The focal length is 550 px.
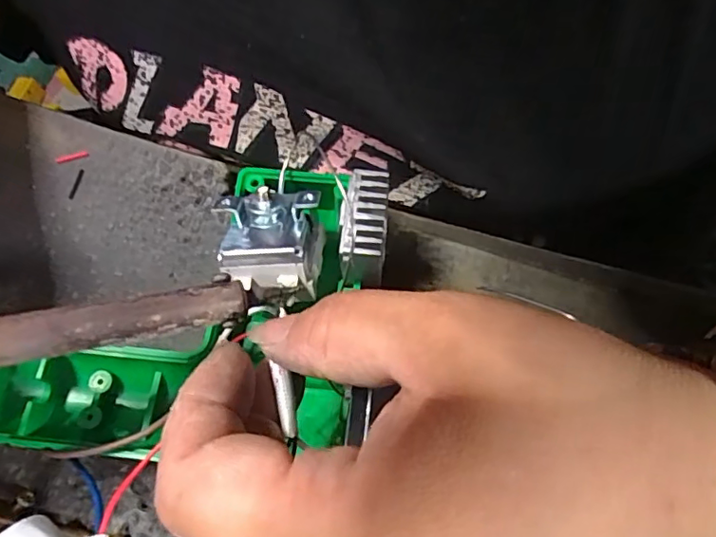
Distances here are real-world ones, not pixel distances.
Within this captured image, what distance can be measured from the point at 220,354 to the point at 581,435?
8.2cm

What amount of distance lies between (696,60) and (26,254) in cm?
26.0

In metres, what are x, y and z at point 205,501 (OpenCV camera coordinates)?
(-0.028, 0.042, 0.099)

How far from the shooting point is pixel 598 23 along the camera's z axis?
173 mm

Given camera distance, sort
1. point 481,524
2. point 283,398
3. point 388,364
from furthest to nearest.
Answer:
point 283,398 > point 388,364 > point 481,524

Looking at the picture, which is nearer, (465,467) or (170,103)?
(465,467)

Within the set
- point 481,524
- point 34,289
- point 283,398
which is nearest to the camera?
point 481,524

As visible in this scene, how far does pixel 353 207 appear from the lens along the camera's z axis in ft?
0.567

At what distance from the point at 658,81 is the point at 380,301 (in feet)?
0.431

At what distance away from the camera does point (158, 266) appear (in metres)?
0.221

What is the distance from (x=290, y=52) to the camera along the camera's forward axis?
0.189 metres

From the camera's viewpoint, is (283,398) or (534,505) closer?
(534,505)

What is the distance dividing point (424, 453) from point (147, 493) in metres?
0.132

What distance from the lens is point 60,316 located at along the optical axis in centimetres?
13.6

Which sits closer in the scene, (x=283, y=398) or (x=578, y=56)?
(x=283, y=398)

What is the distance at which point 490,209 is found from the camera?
22.6 cm

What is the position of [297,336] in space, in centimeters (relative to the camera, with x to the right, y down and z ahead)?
(-1.5, 1.7, 13.6)

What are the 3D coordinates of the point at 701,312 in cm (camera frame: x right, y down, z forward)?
(11.5, 1.5, 18.3)

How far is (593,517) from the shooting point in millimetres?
93

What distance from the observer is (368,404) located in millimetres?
146

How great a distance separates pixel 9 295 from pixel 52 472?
2.77 inches

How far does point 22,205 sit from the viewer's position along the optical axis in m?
0.238

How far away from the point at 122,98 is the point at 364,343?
0.177 meters
